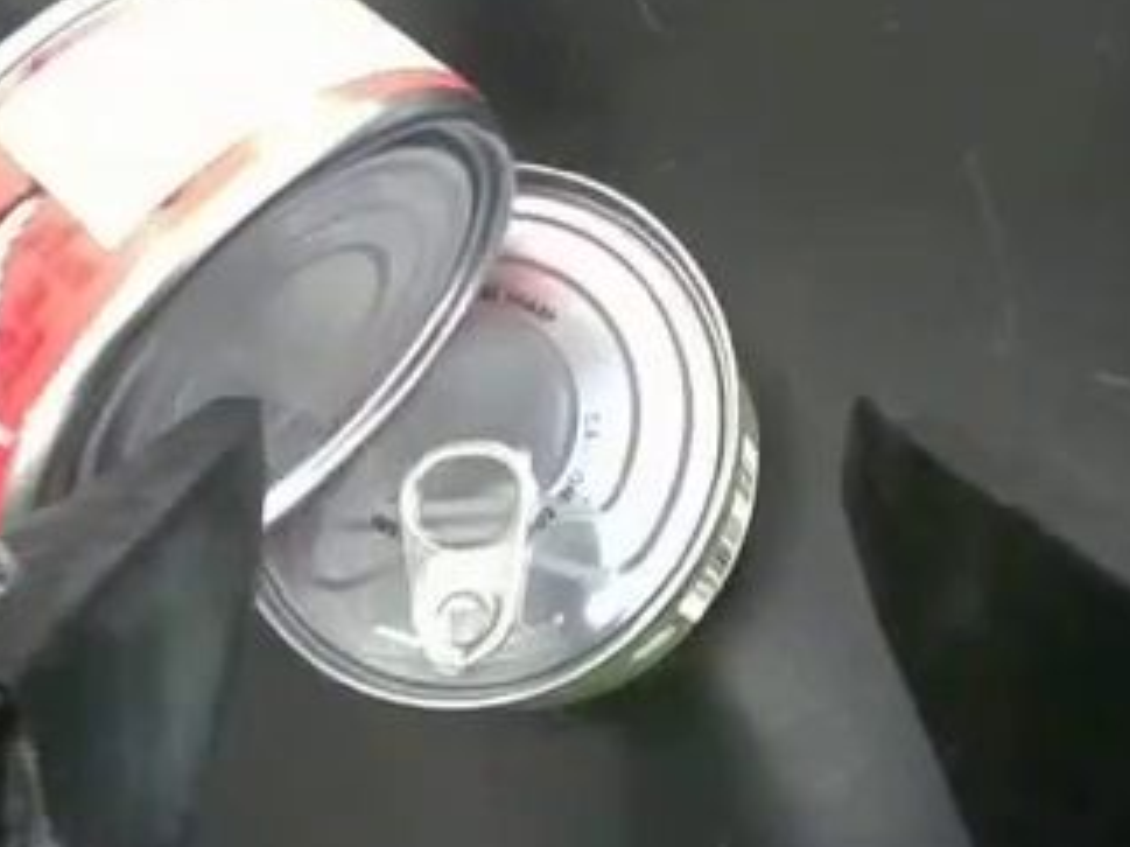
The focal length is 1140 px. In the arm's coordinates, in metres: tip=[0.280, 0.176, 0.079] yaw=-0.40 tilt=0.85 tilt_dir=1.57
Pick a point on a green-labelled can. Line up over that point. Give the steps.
Green-labelled can: at (565, 530)
Spot straight below the gripper: (717, 542)
Error right in the picture ≈ -0.020 m
Error up in the picture ≈ 0.002 m
Picture right, in the arm's axes = (cos(yaw), sin(yaw)) = (cos(-0.40), sin(-0.40)) = (0.921, -0.389)
Picture up, in the arm's axes = (-sin(yaw), cos(yaw)) = (0.389, 0.921)
Move = error right × picture right + error up × picture up = -0.020 × (0.921, -0.389) + 0.002 × (0.389, 0.921) = (-0.018, 0.010) m
New position = tip + move = (0.280, 0.176) + (-0.018, 0.010) = (0.262, 0.186) m
Length of the move = √((-0.018)² + 0.010²) = 0.021 m
Lined up before moving (within 0.02 m)? 0.021 ≥ 0.02, so no
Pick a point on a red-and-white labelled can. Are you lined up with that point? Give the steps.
Red-and-white labelled can: at (148, 166)
Spot straight below the gripper: (717, 542)
Error right in the picture ≈ -0.034 m
Error up in the picture ≈ 0.025 m
Picture right, in the arm's axes = (cos(yaw), sin(yaw)) = (cos(-0.40), sin(-0.40)) = (0.921, -0.389)
Picture up, in the arm's axes = (-sin(yaw), cos(yaw)) = (0.389, 0.921)
Move = error right × picture right + error up × picture up = -0.034 × (0.921, -0.389) + 0.025 × (0.389, 0.921) = (-0.022, 0.036) m
New position = tip + move = (0.280, 0.176) + (-0.022, 0.036) = (0.258, 0.212) m
Length of the move = √((-0.022)² + 0.036²) = 0.042 m
Lined up (within 0.02 m)? 0.042 ≥ 0.02, so no
